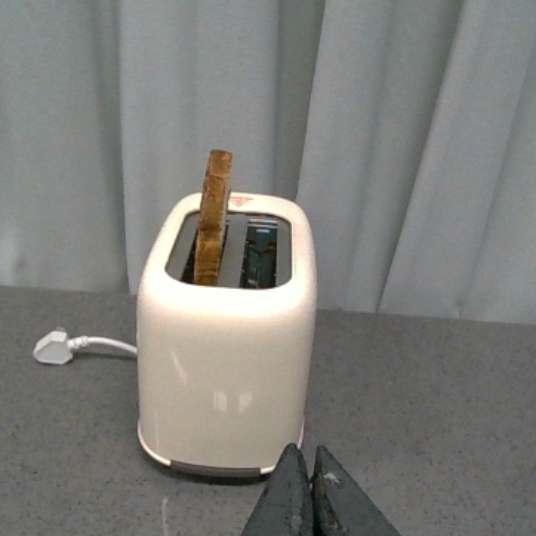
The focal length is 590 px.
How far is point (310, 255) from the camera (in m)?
0.46
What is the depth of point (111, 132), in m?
0.64
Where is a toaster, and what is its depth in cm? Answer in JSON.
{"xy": [225, 345], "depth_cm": 39.2}
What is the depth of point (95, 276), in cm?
72.2
